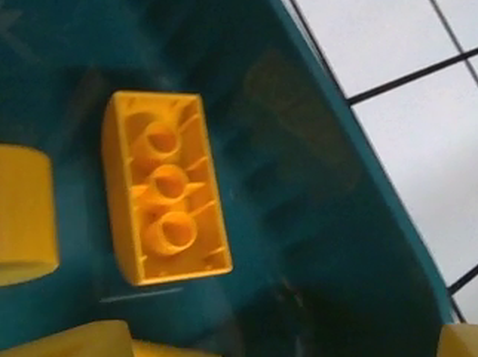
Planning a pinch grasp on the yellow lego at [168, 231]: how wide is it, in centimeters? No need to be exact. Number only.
4

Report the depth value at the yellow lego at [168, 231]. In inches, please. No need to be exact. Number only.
7

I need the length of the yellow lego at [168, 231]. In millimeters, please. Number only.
63

